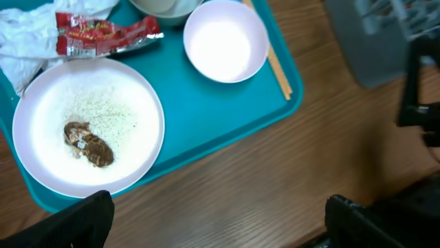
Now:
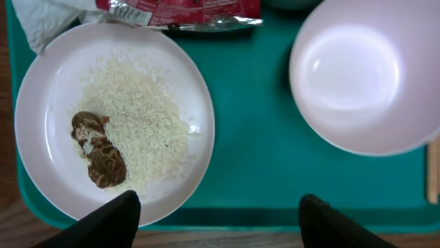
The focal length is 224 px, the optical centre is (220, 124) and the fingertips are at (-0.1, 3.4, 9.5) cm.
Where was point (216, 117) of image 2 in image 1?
[159, 99]
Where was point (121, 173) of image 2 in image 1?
[110, 154]
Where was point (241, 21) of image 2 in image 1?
[151, 37]
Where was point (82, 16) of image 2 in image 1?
[45, 65]
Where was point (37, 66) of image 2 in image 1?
[21, 106]
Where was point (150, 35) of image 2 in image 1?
[97, 62]
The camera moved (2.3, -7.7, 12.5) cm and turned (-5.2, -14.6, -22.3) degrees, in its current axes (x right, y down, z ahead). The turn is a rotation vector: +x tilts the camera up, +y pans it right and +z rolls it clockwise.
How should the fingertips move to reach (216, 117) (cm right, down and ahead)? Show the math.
Match in image 1: (159, 99)
Lens distortion: small
With the camera's turn undone = (159, 99) rotated by (5.2, 14.6, 22.3) degrees = (233, 69)
Parallax in y = 69 - 117 = -48 px
Pixels from centre = 69 - 124 = -55 px
Depth = (focal length * move down - pixels from centre * move ahead) / parallax = (224 * (-7.7) - (-55) * 12.5) / (-48) = (-1724.8 - (-687.5)) / (-48) = -1037.3 / (-48) = 21.6 cm
Right of the camera = (x - centre x) * depth / focal length = (216 - 220) * 21.6 / 224 = -0.4 cm
Down from the camera = (y - centre y) * depth / focal length = (117 - 124) * 21.6 / 224 = -0.7 cm
From the fingertips = (right, down, depth) - fingertips = (-0.4, -0.7, 21.6) - (-0.1, 3.4, 9.5) = (-0.3, -4.1, 12.1) cm
Is that point where the fingertips would close? no
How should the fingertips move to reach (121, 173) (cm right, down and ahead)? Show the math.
Match in image 1: (110, 154)
Lens distortion: small
With the camera's turn undone = (110, 154) rotated by (5.2, 14.6, 22.3) degrees = (174, 103)
Parallax in y = 103 - 173 = -70 px
Pixels from centre = 103 - 124 = -21 px
Depth = (focal length * move down - pixels from centre * move ahead) / parallax = (224 * (-7.7) - (-21) * 12.5) / (-70) = (-1724.8 - (-262.5)) / (-70) = -1462.3 / (-70) = 20.9 cm
Right of the camera = (x - centre x) * depth / focal length = (121 - 220) * 20.9 / 224 = -9.2 cm
Down from the camera = (y - centre y) * depth / focal length = (173 - 124) * 20.9 / 224 = 4.6 cm
From the fingertips = (right, down, depth) - fingertips = (-9.2, 4.6, 20.9) - (-0.1, 3.4, 9.5) = (-9.1, 1.2, 11.4) cm
Is that point where the fingertips would close? no
